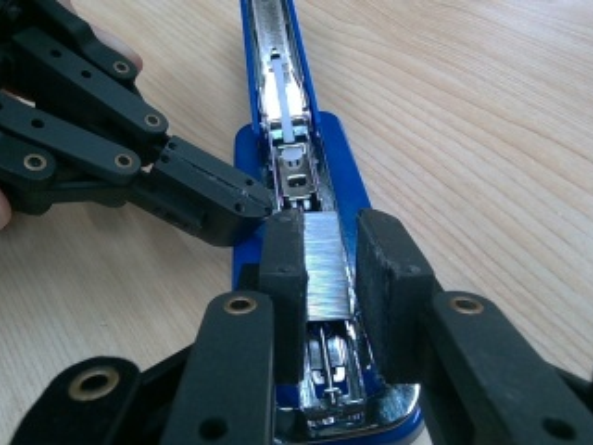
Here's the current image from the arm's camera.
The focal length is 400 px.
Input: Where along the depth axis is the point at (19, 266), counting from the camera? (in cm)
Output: 16.6 centimeters.
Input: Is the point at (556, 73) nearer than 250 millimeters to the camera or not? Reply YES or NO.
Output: YES.
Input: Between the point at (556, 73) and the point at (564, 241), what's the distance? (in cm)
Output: 9.8 centimeters.
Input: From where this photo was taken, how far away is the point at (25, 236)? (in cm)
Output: 17.4 centimeters.
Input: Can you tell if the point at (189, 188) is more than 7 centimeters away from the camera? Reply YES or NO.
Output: YES.
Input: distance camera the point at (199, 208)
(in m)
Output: 0.127 meters.
